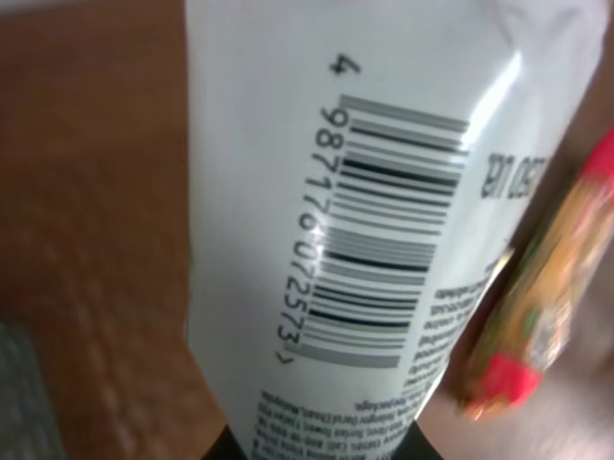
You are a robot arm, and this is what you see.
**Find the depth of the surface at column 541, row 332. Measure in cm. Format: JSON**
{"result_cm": 37.5}

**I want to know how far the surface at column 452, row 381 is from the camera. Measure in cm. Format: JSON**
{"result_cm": 42.1}

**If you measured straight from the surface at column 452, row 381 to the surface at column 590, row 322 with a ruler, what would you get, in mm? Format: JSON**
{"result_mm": 172}

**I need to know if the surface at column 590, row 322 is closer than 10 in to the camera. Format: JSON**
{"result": false}

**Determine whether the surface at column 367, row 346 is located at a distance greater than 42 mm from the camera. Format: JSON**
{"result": true}

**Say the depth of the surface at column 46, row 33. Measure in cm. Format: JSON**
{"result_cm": 41.2}

